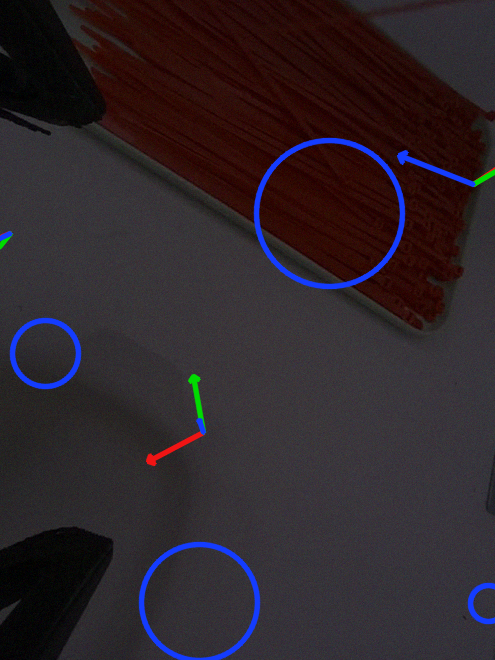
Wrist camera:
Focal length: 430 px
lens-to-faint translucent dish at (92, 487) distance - 23 cm
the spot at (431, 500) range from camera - 32 cm
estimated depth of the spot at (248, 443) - 28 cm
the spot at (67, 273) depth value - 25 cm
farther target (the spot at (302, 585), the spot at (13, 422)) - the spot at (302, 585)
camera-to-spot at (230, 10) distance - 33 cm
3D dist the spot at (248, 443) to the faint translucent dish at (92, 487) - 10 cm
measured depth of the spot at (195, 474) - 26 cm
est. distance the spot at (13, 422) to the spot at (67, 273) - 9 cm
